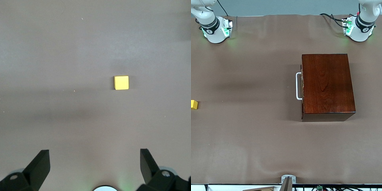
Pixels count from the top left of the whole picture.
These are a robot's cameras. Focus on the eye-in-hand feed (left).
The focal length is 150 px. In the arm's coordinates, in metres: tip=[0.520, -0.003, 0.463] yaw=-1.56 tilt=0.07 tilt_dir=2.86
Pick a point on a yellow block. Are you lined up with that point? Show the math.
Yellow block: pixel (122, 82)
Spot straight below the gripper: (103, 89)
Offset right in the picture ≈ 0.069 m
Offset up in the picture ≈ 0.031 m
Picture right, in the arm's axes = (cos(yaw), sin(yaw)) = (cos(-1.56), sin(-1.56)) = (0.011, -1.000)
Picture up, in the arm's axes = (-sin(yaw), cos(yaw)) = (1.000, 0.011)
Move = offset right × picture right + offset up × picture up = 0.069 × (0.011, -1.000) + 0.031 × (1.000, 0.011) = (0.032, -0.069) m
Goal = tip + move = (0.520, -0.003) + (0.032, -0.069) = (0.552, -0.072) m
Length of the move = √(0.032² + (-0.069)²) = 0.076 m
Lined up (within 0.02 m)? 0.076 ≥ 0.02, so no
